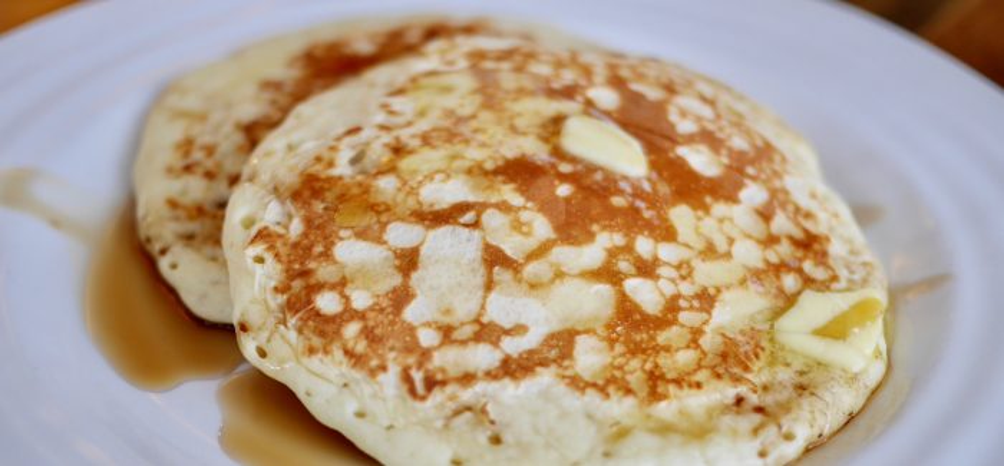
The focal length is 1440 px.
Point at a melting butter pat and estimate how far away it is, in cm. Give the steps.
Pixel: (835, 326)
Endpoints: (775, 331), (881, 321)
Size in pixels = √((881 - 775)² + (331 - 321)²) = 106 px
True size ≈ 1.9 cm
Distance = focal length × true size / size in pixels = 1440 × 1.9 / 106 = 25.8 cm
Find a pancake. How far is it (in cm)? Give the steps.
Pixel: (241, 121)
Endpoints: (138, 228), (504, 22)
Size in pixels = √((504 - 138)² + (228 - 22)²) = 420 px
True size ≈ 9.0 cm
Distance = focal length × true size / size in pixels = 1440 × 9.0 / 420 = 30.9 cm
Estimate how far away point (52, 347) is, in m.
0.261
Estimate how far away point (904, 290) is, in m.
0.293
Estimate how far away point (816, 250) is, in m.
0.280
